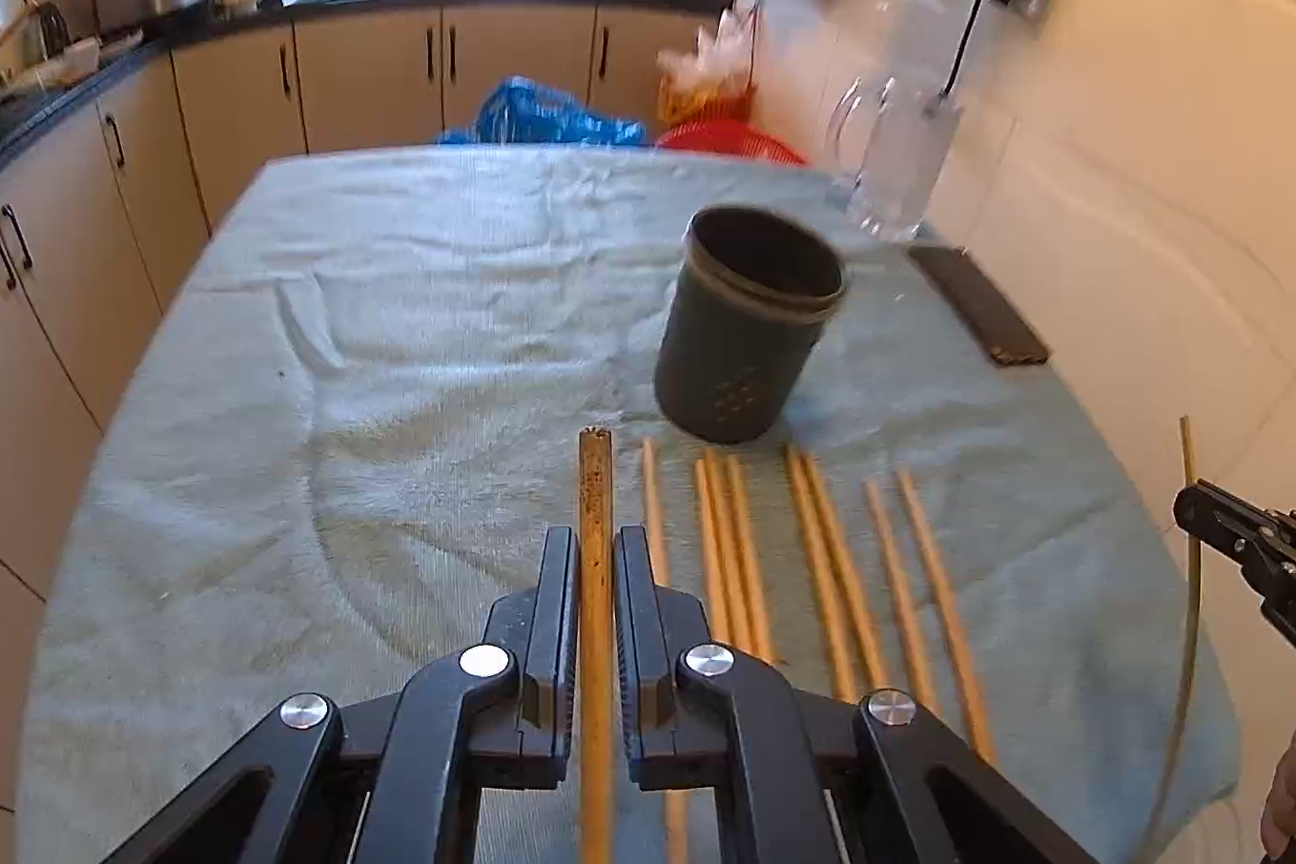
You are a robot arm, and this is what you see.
Measure the width of the dark cup from the image.
7.2 cm
Depth comparison between the dark cup and the blue plastic bag: which is farther?
the blue plastic bag
What's the biggest dimension of the dark cup?
12.5 cm
